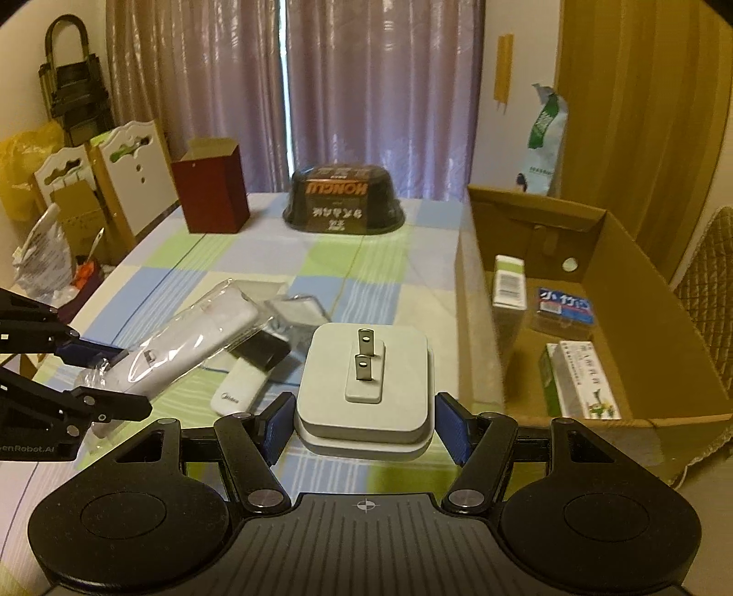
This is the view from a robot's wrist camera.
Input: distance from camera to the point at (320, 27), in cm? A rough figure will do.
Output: 102
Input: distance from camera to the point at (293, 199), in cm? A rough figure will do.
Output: 54
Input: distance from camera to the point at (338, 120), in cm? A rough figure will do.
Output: 131
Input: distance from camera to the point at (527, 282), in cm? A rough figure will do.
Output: 45
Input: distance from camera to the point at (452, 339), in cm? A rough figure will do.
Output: 38
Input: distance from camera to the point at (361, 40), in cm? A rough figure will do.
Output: 105
